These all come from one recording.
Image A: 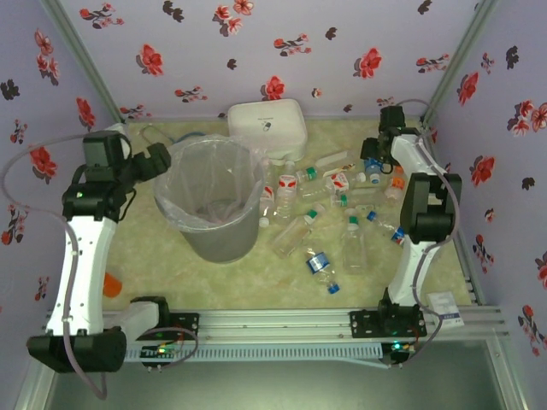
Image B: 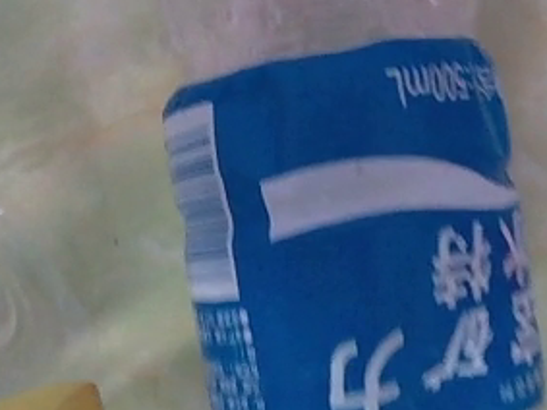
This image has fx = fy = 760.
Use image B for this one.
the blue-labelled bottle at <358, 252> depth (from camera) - 11.6 cm
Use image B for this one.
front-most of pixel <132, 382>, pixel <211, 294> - pixel <211, 294>
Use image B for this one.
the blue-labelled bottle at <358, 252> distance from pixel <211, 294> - 2.7 cm
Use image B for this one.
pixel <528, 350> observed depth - 13.1 cm
